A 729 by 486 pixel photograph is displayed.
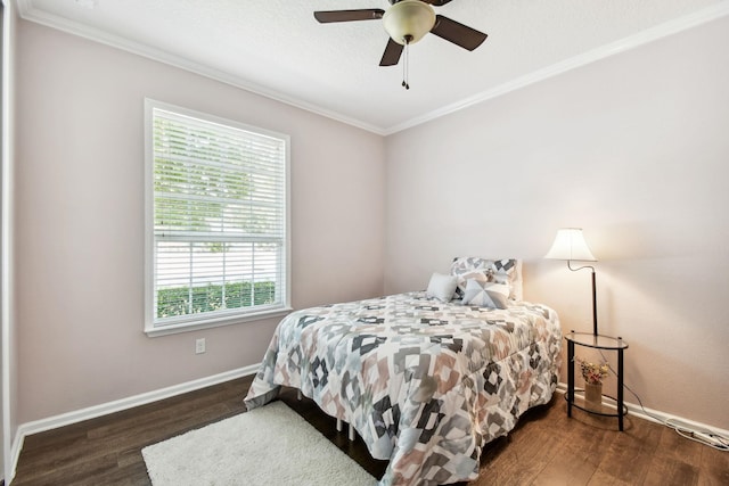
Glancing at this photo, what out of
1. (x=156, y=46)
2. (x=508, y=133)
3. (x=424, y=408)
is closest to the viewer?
(x=424, y=408)

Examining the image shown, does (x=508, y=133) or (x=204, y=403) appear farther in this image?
(x=508, y=133)

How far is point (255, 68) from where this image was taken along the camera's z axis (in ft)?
9.25

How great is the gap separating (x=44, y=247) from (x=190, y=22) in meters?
1.81

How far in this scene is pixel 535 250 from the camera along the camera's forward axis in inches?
116

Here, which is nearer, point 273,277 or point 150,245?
point 150,245

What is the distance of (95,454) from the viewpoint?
6.19 ft

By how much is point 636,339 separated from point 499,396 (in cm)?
133

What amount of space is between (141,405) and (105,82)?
2424mm

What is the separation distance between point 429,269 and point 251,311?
6.62 ft

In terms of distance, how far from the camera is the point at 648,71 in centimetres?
235

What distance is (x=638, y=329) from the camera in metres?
2.38

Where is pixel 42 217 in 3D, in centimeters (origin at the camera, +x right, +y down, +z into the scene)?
(-214, -17, 215)

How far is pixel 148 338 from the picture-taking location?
255cm

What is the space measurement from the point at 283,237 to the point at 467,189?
201cm

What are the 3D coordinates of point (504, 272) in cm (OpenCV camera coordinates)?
(123, 26, 286)

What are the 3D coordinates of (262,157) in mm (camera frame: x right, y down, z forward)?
(-1011, -847, 3217)

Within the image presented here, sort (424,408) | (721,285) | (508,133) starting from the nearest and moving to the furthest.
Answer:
(424,408) → (721,285) → (508,133)

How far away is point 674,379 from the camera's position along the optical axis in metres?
2.23

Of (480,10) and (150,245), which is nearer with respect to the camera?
(480,10)

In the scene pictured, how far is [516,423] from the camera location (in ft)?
7.18

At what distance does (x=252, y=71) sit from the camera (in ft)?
9.38

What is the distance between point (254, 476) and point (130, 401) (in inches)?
55.5
